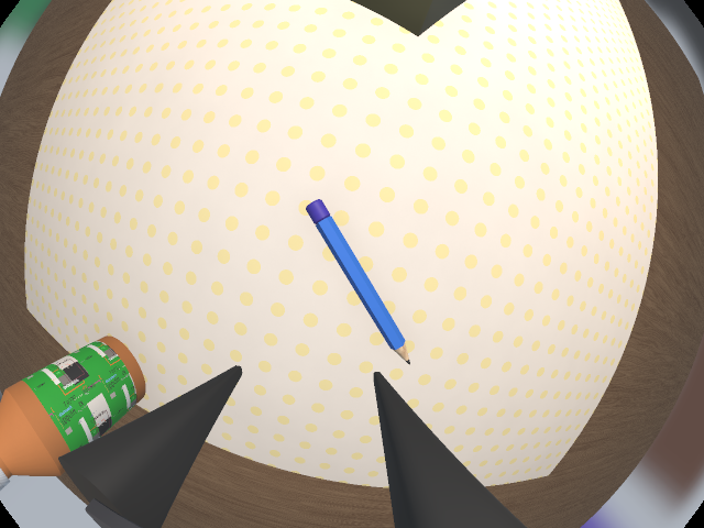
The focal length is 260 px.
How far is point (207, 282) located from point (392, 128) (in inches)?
6.19

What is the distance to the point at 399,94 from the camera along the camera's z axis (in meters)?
0.147

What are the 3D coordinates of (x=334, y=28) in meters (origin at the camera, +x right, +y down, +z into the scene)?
(-0.012, -0.173, 0.138)

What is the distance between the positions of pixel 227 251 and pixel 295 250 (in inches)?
1.81

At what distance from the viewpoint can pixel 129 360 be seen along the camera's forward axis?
159mm

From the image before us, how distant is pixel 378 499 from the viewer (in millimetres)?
912

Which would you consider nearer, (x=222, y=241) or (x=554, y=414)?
(x=222, y=241)

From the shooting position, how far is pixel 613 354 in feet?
0.588

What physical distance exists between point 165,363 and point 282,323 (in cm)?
11.5

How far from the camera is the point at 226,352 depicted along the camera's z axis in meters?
0.166

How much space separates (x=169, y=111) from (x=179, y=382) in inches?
8.42

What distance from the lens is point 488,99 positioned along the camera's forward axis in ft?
0.484

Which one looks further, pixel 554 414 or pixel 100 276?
pixel 554 414

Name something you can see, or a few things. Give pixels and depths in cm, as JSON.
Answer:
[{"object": "pencil", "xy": [356, 277], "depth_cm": 15.1}]

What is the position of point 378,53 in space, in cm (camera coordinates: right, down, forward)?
(1.9, -14.7, 14.2)

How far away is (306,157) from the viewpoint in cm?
15.1

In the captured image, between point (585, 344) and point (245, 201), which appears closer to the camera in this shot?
point (245, 201)

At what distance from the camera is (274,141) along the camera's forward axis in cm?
14.9
